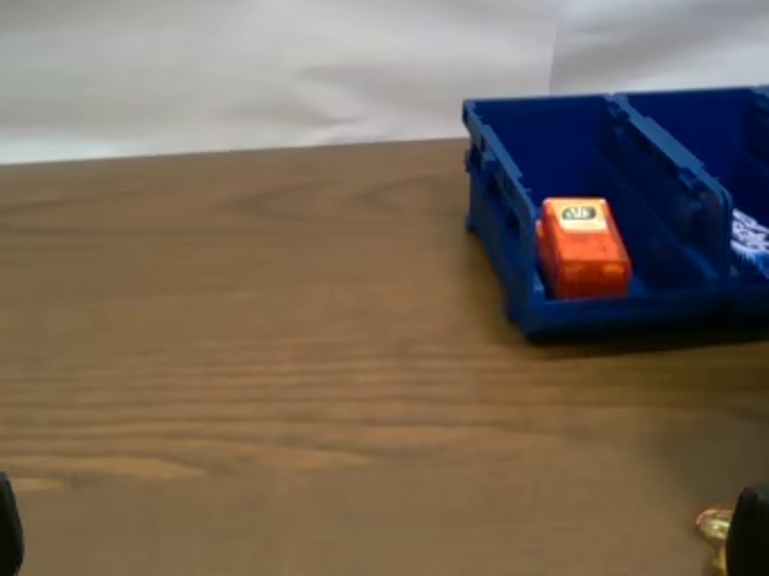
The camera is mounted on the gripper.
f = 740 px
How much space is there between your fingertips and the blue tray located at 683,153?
roughly 35.5 cm
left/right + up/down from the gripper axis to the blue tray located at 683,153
right: 15.4 cm; down: 5.3 cm
